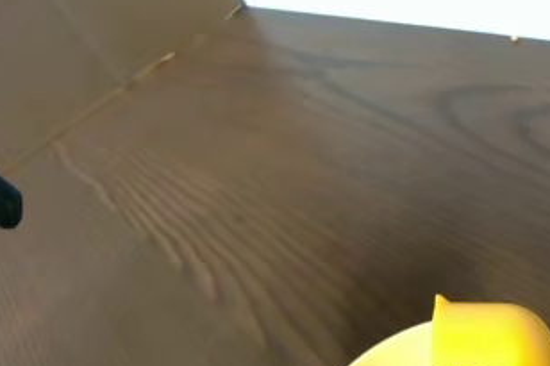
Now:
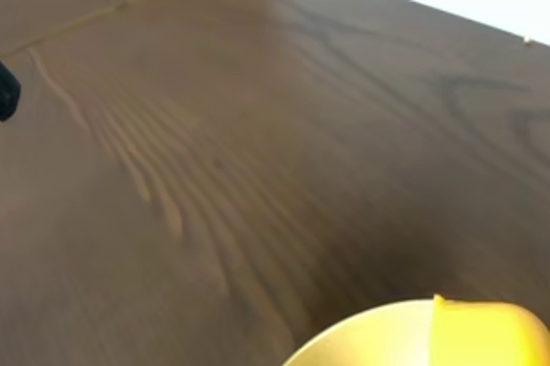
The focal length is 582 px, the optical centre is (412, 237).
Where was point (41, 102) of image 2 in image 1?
[68, 193]
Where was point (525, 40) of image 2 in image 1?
[513, 38]
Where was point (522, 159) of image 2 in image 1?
[527, 158]
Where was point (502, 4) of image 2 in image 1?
[484, 8]
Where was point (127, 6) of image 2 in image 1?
[135, 84]
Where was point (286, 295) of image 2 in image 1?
[319, 334]
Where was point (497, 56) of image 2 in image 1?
[488, 60]
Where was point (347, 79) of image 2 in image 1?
[347, 112]
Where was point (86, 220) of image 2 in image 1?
[126, 295]
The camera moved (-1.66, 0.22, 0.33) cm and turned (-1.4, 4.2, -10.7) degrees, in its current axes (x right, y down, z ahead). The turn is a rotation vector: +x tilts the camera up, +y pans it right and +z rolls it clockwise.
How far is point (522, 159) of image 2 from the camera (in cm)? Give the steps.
Match in image 1: (527, 158)
Lens distortion: small
Corrected for the turn = (527, 158) rotated by (1.4, -4.2, 10.7) degrees = (498, 163)
Disparity in x = 498 - 522 = -24 px
Pixels from centre = 498 - 412 = 86 px
Depth = (focal length * move right - pixels from centre * move ahead) / disparity = (582 * (-1.66) - 86 * 0.33) / (-24) = (-966.12 - 28.38) / (-24) = -994.5 / (-24) = 41.4 cm
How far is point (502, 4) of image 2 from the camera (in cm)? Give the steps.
Match in image 1: (484, 8)
Lens distortion: small
Corrected for the turn = (484, 8) rotated by (1.4, -4.2, 10.7) degrees = (484, 7)
Disparity in x = 484 - 502 = -18 px
Pixels from centre = 484 - 412 = 72 px
Depth = (focal length * move right - pixels from centre * move ahead) / disparity = (582 * (-1.66) - 72 * 0.33) / (-18) = (-966.12 - 23.76) / (-18) = -989.88 / (-18) = 55.0 cm
